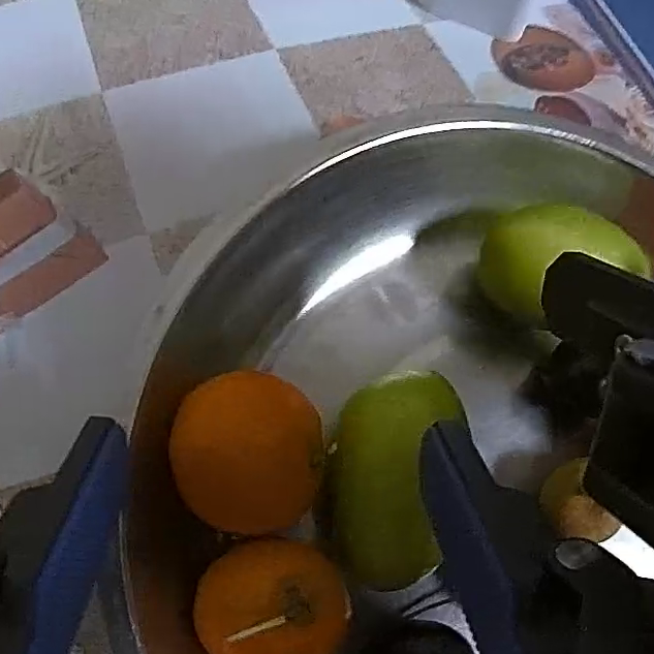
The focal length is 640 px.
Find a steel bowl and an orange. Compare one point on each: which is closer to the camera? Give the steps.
Steel bowl: at (256, 247), depth ≈ 16.6 cm
Orange: at (245, 448), depth ≈ 13.6 cm
Comparison: 13.6 < 16.6
Answer: orange
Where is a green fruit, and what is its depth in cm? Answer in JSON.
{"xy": [384, 481], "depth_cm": 13.7}
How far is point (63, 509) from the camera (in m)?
0.09
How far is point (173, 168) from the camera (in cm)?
20.3
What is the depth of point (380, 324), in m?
0.18
